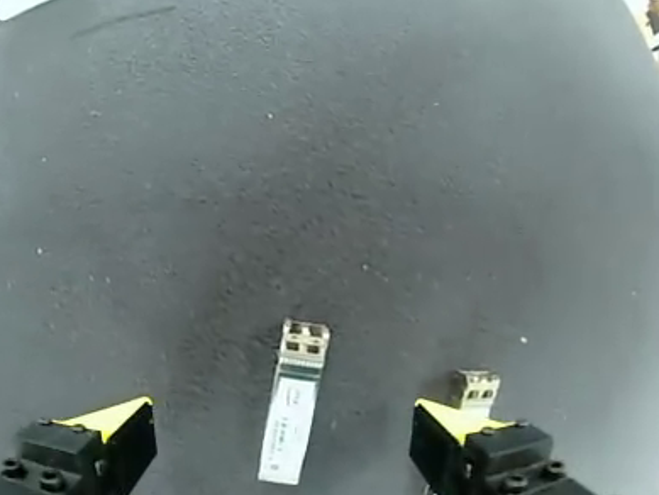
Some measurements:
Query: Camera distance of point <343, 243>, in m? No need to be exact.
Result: Depth: 0.12 meters.
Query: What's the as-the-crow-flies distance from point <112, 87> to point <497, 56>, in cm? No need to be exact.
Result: Around 17 centimeters, point to point.
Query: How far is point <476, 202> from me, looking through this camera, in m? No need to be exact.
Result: Roughly 0.13 meters.
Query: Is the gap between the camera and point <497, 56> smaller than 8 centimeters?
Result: no
